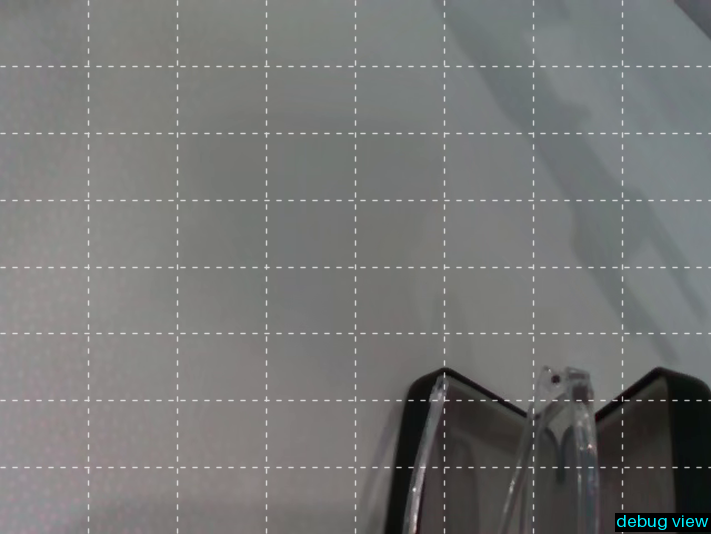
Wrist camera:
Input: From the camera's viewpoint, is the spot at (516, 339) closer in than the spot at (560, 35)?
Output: yes
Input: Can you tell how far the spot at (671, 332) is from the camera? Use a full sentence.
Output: Measured from the camera, the spot at (671, 332) is 36.8 cm away.
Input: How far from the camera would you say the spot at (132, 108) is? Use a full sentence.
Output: The distance from the camera to the spot at (132, 108) is 20.5 cm.
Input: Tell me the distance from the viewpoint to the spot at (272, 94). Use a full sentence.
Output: The distance from the camera to the spot at (272, 94) comes out to 24.6 cm.
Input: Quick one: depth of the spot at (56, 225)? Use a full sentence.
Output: The camera is separated from the spot at (56, 225) by 17.7 cm.
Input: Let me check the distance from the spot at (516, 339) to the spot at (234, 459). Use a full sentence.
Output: The actual distance between the spot at (516, 339) and the spot at (234, 459) is close to 14.0 cm.
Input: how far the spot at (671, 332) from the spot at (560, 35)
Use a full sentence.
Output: Between the spot at (671, 332) and the spot at (560, 35), the distance is 19.4 cm.
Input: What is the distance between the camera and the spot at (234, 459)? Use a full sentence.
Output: Looking through the camera, the spot at (234, 459) is about 18.4 cm away.
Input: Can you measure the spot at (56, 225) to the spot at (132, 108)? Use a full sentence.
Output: The vector from the spot at (56, 225) to the spot at (132, 108) has a length of 4.8 cm.
